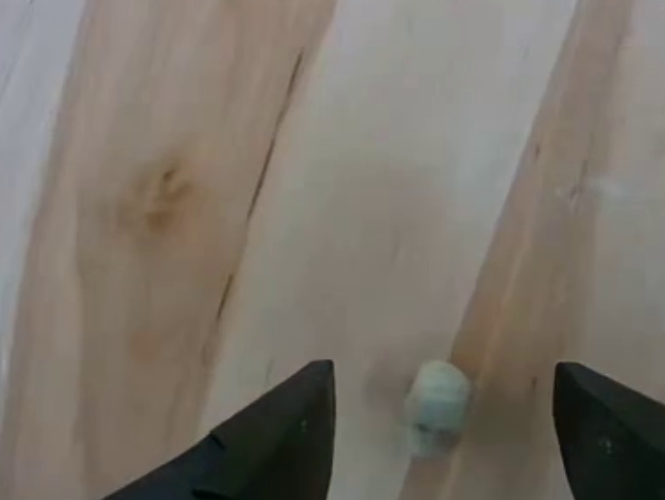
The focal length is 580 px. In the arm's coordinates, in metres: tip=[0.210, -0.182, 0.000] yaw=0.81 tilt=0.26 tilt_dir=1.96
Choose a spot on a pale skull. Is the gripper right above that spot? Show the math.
Pale skull: at (438, 406)
Going straight down, the gripper lands at: (440, 377)
Gap right in the picture ≈ 0.000 m
Gap up in the picture ≈ -0.006 m
Picture right, in the arm's axes = (cos(yaw), sin(yaw)) = (cos(0.81), sin(0.81)) = (0.689, 0.724)
Picture up, in the arm's axes = (-sin(yaw), cos(yaw)) = (-0.724, 0.689)
Move = gap right * picture right + gap up * picture up = 0.000 * (0.689, 0.724) + (-0.006) * (-0.724, 0.689) = (0.004, -0.004) m
Goal = tip + move = (0.210, -0.182) + (0.004, -0.004) = (0.214, -0.186) m
Distance to move = sqrt(0.004^2 + (-0.004)^2) = 0.006 m
Lined up (within 0.02 m)? 0.006 < 0.02, so yes
